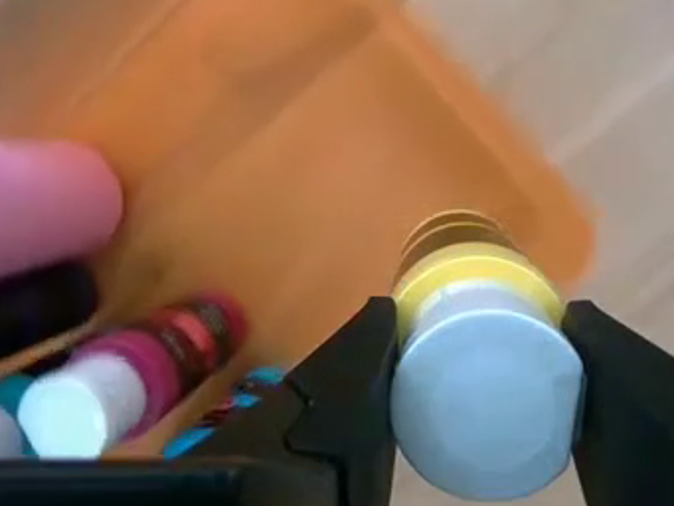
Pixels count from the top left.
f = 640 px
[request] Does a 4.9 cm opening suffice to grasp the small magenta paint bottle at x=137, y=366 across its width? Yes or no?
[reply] Yes
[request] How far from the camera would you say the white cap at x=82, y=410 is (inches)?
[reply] 6.9 in
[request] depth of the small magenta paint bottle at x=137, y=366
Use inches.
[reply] 7.7 in
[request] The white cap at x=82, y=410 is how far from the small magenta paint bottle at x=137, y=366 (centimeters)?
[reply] 2.3 cm
